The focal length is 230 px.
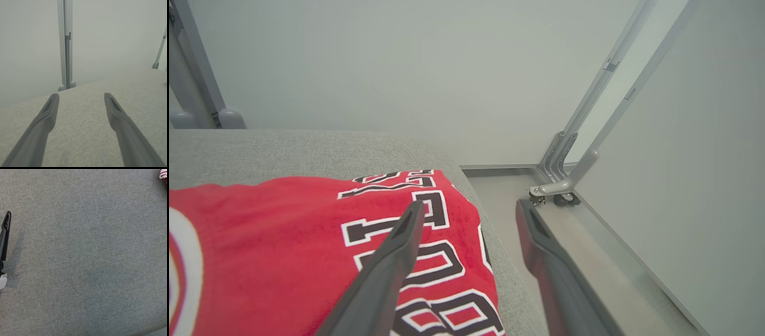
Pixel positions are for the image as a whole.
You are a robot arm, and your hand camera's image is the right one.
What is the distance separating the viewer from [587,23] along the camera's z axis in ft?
1.870

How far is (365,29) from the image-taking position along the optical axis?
1.446ft

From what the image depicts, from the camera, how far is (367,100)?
21.03 inches

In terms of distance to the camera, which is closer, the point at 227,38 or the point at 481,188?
the point at 227,38

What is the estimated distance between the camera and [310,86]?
0.474m

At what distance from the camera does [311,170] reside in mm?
227

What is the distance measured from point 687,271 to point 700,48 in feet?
1.625

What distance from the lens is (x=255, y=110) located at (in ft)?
1.535

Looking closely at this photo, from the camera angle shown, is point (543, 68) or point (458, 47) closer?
point (458, 47)

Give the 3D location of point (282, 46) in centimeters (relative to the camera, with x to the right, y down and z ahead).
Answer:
(-34.4, -26.4, 41.2)

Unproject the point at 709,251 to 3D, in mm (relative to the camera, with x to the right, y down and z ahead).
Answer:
(531, 140, 479)

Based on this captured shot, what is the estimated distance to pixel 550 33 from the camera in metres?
0.562

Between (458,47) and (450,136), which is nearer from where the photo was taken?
(458,47)

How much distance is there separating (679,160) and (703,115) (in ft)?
0.342

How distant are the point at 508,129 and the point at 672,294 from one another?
0.620 m

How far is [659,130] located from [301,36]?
2.622 ft

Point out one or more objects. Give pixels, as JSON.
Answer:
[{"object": "jersey", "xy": [286, 242]}]

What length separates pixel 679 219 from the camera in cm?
52.4
